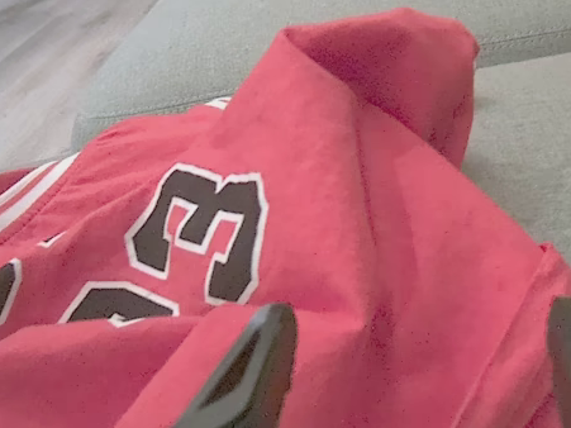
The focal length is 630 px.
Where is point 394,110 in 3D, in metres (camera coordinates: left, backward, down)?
(-0.039, -0.224, -0.037)

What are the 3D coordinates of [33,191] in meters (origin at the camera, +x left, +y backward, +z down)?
(0.112, -0.312, -0.009)

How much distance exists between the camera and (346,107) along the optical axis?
20.4 centimetres

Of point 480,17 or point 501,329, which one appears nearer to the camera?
point 501,329

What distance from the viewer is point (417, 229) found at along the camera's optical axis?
0.182m

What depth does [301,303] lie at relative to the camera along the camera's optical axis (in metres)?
0.164

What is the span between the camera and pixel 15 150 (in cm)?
158.3

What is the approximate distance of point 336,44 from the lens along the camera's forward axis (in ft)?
0.718

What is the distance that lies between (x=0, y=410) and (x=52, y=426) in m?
0.014

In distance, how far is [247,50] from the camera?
0.595 metres

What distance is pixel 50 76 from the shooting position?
6.655 ft

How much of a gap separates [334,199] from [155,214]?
0.090 metres

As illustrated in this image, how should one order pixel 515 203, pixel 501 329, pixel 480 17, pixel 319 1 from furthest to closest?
1. pixel 319 1
2. pixel 480 17
3. pixel 515 203
4. pixel 501 329

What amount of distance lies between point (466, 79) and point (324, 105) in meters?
0.067

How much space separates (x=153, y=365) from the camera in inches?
6.70

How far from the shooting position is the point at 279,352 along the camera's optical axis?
0.098 metres

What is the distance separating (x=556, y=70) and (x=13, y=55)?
230.7 centimetres

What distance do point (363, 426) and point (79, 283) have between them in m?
0.130

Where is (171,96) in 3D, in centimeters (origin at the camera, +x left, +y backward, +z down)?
(9.7, -59.5, -10.2)

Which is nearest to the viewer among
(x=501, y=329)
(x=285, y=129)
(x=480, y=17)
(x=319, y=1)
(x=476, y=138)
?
(x=501, y=329)

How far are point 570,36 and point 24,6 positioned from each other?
2979 millimetres

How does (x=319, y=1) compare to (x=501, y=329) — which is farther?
(x=319, y=1)

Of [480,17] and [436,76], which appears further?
[480,17]
